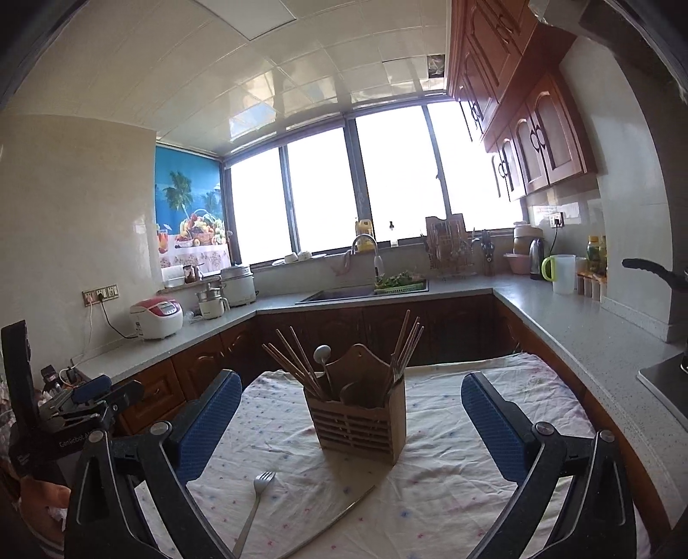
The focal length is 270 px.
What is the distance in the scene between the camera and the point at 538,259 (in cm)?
117.1

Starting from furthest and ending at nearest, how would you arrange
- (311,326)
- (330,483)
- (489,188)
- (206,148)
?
(206,148) → (489,188) → (311,326) → (330,483)

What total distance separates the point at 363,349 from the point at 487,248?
4.764 feet

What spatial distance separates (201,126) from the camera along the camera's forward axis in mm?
1579

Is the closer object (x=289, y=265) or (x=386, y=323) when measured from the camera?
(x=386, y=323)

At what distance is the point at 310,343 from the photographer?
5.234 feet

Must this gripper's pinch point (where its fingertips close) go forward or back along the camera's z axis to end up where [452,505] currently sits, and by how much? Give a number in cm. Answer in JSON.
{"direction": "forward", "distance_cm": 12.1}

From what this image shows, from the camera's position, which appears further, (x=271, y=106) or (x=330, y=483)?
(x=271, y=106)

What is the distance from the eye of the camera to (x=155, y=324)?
112.3cm

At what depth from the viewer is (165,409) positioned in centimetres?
90.4

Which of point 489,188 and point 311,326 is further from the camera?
point 489,188

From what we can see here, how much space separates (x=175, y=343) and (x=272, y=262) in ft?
4.497

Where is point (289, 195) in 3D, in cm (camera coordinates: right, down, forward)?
(-54.9, -90.9, 224.7)

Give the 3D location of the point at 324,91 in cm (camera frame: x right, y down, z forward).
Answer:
(-19.0, -153.4, 155.7)

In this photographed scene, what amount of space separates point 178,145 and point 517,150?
2.561 meters

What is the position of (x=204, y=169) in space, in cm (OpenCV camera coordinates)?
(-139.2, -120.7, 206.5)

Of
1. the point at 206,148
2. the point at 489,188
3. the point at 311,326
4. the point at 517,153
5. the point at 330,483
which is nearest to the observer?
the point at 330,483

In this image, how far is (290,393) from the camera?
2.130 feet

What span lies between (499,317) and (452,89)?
171.5 cm

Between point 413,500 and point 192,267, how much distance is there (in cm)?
207.4

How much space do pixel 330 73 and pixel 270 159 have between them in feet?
3.715

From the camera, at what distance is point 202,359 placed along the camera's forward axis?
3.917ft

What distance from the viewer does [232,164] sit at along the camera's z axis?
7.557ft

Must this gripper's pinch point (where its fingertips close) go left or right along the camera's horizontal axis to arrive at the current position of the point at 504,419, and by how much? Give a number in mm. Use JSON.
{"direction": "right", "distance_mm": 50}

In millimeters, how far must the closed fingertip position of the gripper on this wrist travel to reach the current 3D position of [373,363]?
293

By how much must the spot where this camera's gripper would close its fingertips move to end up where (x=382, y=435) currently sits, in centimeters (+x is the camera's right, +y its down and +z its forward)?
(4.9, 17.5, 22.8)

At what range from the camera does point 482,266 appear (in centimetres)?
159.3
